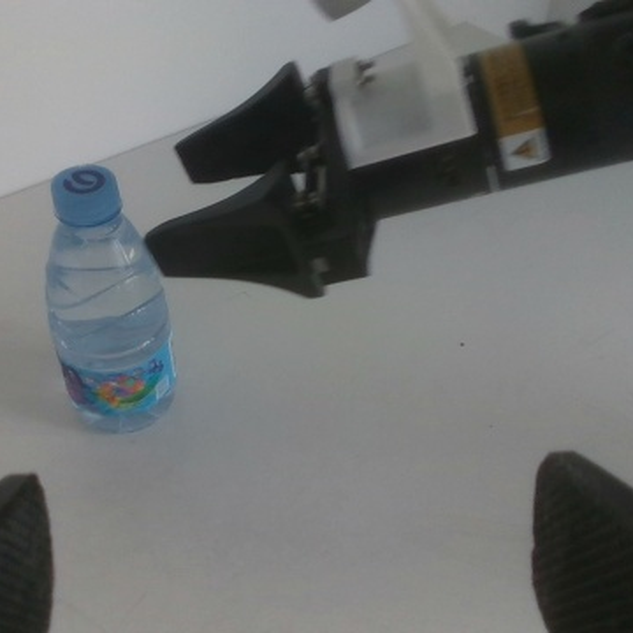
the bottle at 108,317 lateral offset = 91 mm to the left
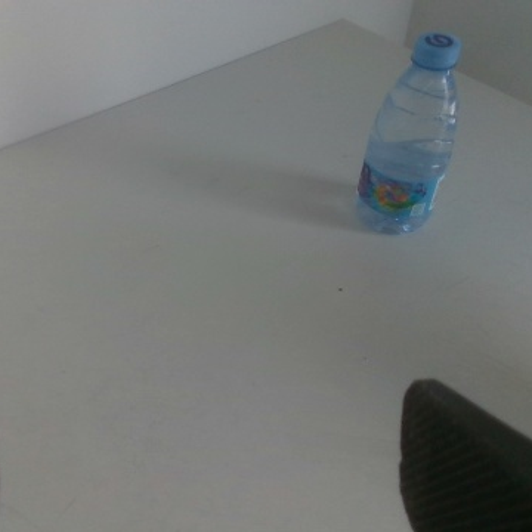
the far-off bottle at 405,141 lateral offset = 167 mm to the right
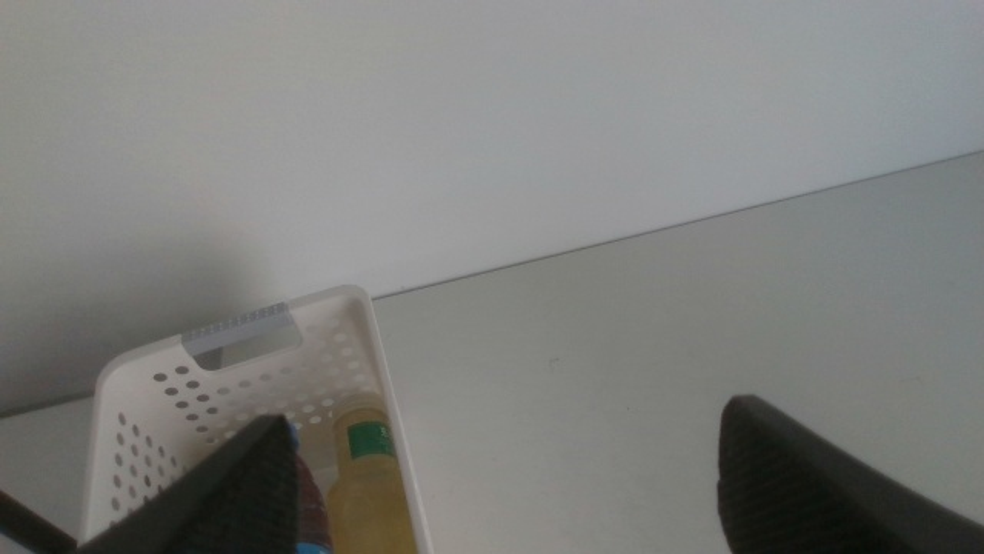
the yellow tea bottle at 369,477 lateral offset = 88 mm to the left
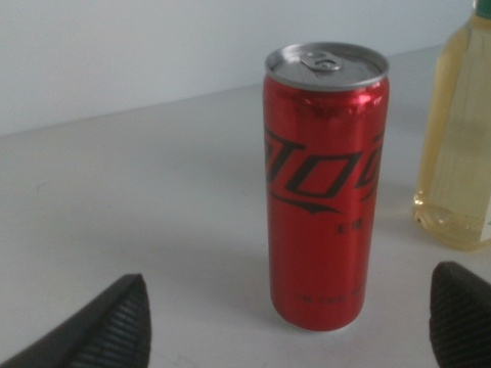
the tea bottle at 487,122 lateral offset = 120 mm to the right
